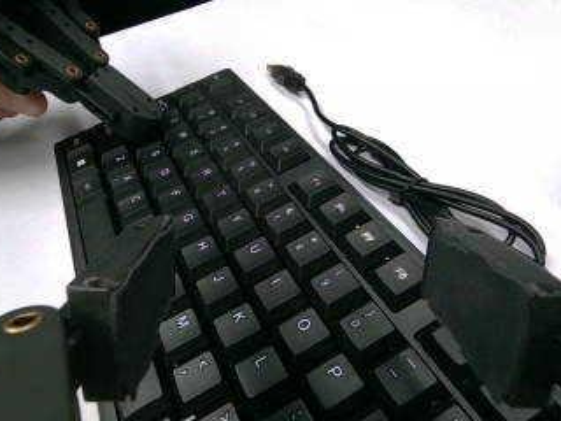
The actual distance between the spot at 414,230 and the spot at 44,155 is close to 9 inches.
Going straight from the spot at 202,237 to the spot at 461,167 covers 5 inches.
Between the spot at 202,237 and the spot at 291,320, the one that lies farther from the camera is the spot at 202,237.
